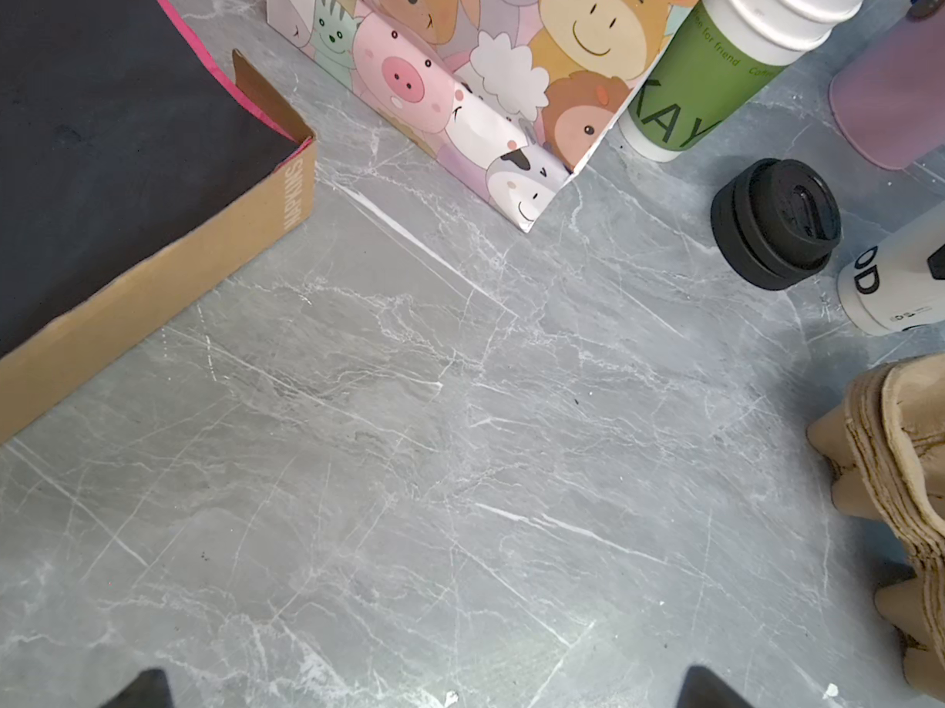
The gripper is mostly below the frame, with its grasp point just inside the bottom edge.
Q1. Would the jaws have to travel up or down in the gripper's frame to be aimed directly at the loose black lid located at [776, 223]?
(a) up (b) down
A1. (a)

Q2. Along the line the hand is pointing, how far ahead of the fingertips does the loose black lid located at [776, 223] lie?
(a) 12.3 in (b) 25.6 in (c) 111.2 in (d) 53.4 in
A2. (a)

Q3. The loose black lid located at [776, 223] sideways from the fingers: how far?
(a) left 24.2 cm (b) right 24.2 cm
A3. (b)

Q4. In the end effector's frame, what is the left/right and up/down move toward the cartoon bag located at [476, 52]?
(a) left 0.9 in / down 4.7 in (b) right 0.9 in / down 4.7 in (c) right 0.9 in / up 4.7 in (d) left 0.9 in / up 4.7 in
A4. (c)

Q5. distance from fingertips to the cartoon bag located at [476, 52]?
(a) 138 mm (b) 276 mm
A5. (b)

